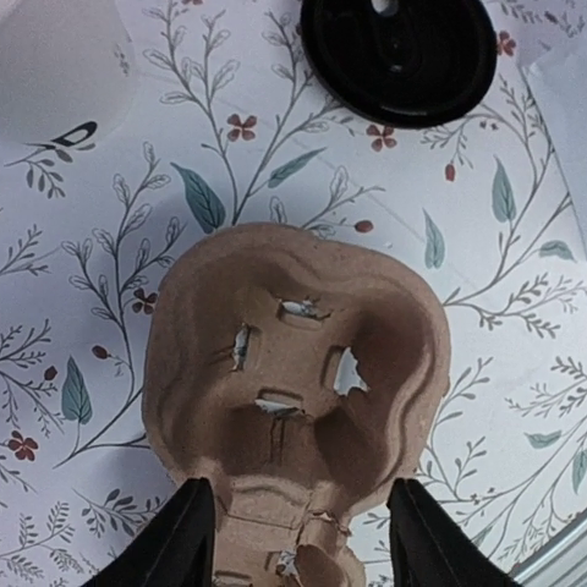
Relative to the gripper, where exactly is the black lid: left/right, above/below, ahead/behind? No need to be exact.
right by 5cm, up by 11cm and forward by 14cm
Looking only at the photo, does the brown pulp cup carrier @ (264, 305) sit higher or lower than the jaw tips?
higher
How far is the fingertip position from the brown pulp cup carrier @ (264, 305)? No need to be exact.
around 9cm
